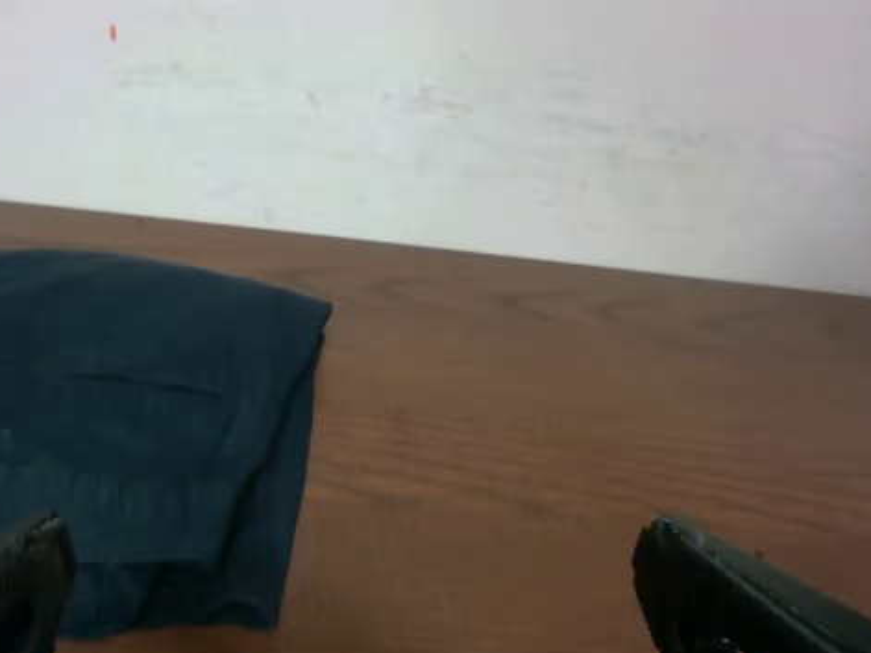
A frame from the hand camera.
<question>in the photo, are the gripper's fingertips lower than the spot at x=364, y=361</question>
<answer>Yes.</answer>
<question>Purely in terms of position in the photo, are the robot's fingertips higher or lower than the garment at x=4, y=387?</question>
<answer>Lower.</answer>
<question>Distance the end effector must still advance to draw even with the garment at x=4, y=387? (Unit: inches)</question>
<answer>~7.1 in.</answer>
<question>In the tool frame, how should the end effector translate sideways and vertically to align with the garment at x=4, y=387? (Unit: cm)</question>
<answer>Left 17.4 cm and down 8.0 cm.</answer>
